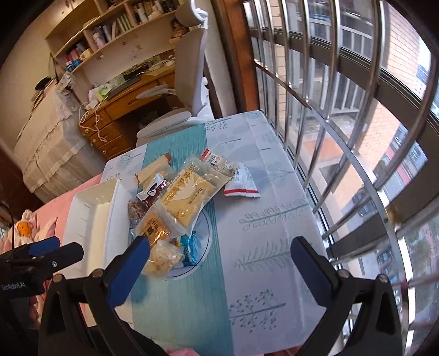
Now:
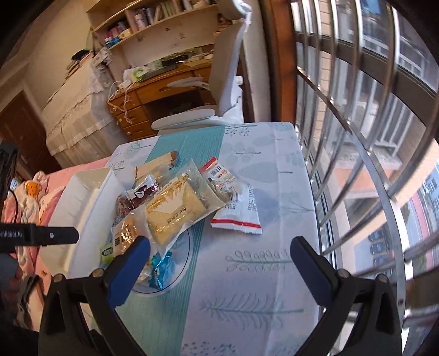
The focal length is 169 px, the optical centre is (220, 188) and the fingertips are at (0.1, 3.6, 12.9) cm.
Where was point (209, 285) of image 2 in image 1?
[234, 246]
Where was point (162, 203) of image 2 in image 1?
[177, 192]
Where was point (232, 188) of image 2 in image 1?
[232, 166]
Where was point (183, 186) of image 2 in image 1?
[191, 174]
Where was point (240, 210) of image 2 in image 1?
[242, 180]
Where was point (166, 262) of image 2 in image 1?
[192, 240]
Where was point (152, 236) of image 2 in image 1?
[177, 221]
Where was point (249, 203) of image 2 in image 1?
[247, 174]
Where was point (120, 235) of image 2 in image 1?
[146, 230]
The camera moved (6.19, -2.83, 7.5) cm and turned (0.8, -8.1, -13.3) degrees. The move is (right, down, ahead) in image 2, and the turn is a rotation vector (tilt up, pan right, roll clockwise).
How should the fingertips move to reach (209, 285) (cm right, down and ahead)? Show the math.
In image 1: (234, 246)
Lens distortion: noticeable, but triangulation still works here
Corrected for the turn = (234, 246) rotated by (-0.8, 8.1, 13.3) degrees = (244, 254)
Parallax in x = 244 − 209 = 35 px
Pixels from centre = 244 − 220 = 24 px
Depth = (focal length × move right − pixels from centre × move ahead) / parallax = (169 × 6.19 − 24 × 7.5) / 35 = (1046.11 − 180) / 35 = 866.11 / 35 = 24.7 cm
Right of the camera ≈ -1.8 cm
Down from the camera ≈ 16.1 cm
From the fingertips = (right, down, depth) − fingertips = (-1.8, 16.1, 24.7) − (0.1, 3.6, 12.9) = (-1.9, 12.5, 11.8) cm
Between the fingers? no
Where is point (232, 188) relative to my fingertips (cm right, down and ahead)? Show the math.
In image 1: (232, 166)
Lens distortion: small
Corrected for the turn = (232, 166) rotated by (-0.8, 8.1, 13.3) degrees = (261, 174)
Parallax in x = 261 − 232 = 29 px
Pixels from centre = 261 − 220 = 41 px
Depth = (focal length × move right − pixels from centre × move ahead) / parallax = (169 × 6.19 − 41 × 7.5) / 29 = (1046.11 − 307.5) / 29 = 738.61 / 29 = 25.5 cm
Right of the camera = (x − centre x) × depth / focal length = (232 − 220) × 25.5 / 169 = 1.8 cm
Down from the camera = (y − centre y) × depth / focal length = (188 − 188) × 25.5 / 169 = 0.0 cm
From the fingertips = (right, down, depth) − fingertips = (1.8, 0.0, 25.5) − (0.1, 3.6, 12.9) = (1.7, -3.6, 12.6) cm
Between the fingers? no
